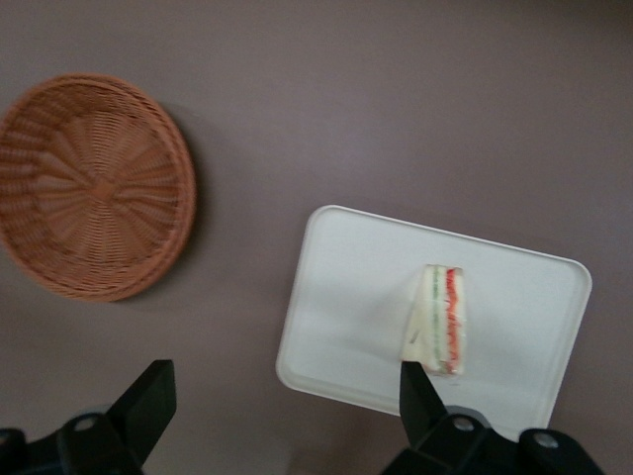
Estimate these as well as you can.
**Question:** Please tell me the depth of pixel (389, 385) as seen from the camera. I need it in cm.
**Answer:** about 53.5 cm

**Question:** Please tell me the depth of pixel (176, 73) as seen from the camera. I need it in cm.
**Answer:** about 52.0 cm

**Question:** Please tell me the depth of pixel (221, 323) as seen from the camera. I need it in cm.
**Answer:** about 54.9 cm

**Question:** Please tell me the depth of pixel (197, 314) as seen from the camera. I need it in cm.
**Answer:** about 55.1 cm

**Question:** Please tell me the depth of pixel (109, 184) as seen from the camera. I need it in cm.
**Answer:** about 52.8 cm

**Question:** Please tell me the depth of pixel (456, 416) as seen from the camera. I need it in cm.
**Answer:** about 10.7 cm

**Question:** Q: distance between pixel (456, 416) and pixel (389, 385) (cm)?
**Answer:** about 45.9 cm

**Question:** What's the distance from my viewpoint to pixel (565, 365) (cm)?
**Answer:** about 51.0 cm

